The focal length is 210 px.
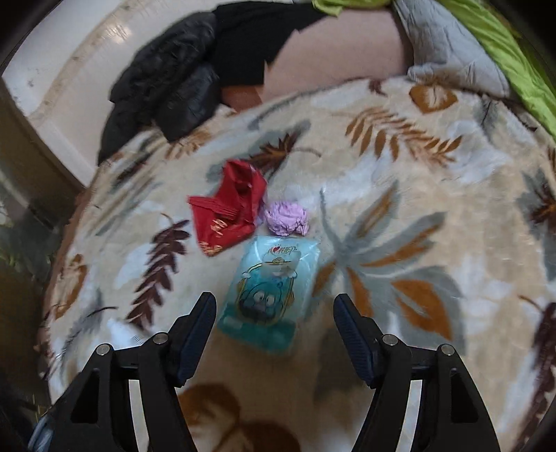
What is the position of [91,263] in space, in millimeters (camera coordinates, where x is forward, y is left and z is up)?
(265, 312, -40)

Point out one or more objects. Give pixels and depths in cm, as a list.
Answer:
- red wrapper (229,212): 17.4 cm
- light-blue packet (269,292): 13.0 cm

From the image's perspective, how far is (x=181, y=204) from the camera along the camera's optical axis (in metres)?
0.25

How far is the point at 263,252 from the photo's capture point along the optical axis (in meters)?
0.15

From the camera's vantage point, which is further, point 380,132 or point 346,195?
point 380,132

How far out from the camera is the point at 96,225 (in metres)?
0.33

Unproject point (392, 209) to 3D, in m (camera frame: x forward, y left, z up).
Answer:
(0.148, -0.093, 0.024)

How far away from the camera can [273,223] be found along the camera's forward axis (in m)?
0.16

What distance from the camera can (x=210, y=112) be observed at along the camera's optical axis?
1.238 feet

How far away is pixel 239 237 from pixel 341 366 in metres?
0.12

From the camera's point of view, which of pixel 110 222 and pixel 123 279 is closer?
pixel 123 279

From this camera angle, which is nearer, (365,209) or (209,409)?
(209,409)

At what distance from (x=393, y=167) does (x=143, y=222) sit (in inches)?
11.61

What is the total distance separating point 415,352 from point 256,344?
0.294 ft

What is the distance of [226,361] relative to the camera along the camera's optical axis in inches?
5.21

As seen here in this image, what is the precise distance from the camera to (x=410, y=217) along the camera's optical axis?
13.9 cm

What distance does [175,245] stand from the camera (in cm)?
21.1

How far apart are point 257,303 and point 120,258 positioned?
19.8cm
